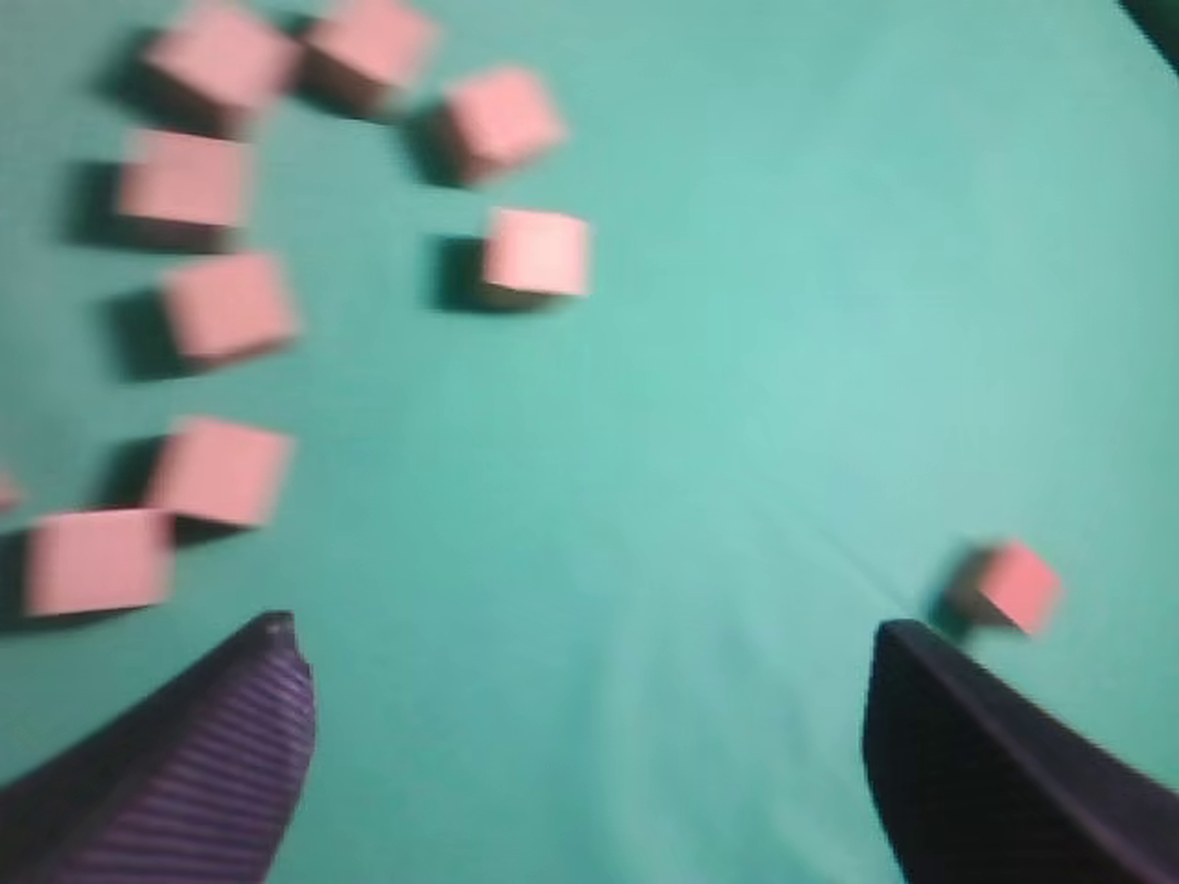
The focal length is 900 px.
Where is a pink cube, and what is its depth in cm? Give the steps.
Location: (104, 560)
Edges: (94, 513), (100, 610)
Span in the image = √((100 − 94)² + (610 − 513)²) = 97 px
Physical span ≈ 3.0 cm
Depth = focal length × physical span / span in the image = 900 × 3.0 / 97 = 27.8 cm
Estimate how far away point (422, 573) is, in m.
0.33
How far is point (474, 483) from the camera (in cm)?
34.3
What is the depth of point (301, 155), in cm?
34.1
